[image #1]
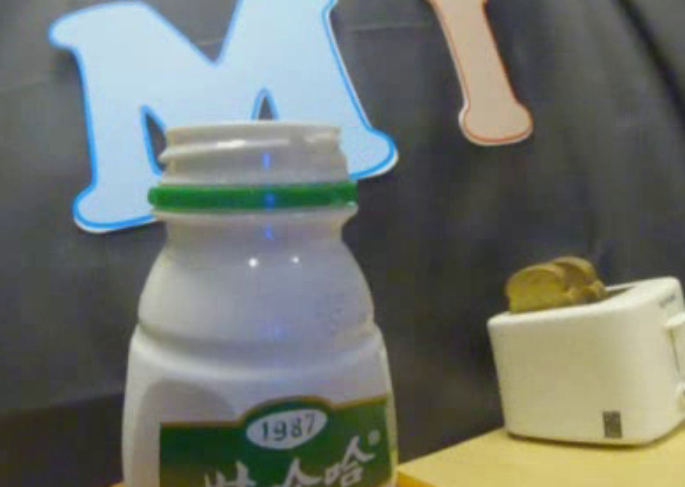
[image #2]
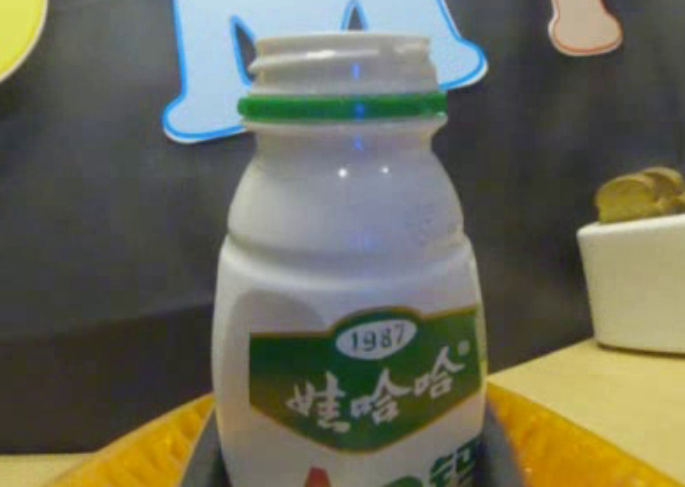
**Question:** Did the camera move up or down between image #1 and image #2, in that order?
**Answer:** down

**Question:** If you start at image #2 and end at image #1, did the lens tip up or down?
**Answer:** up

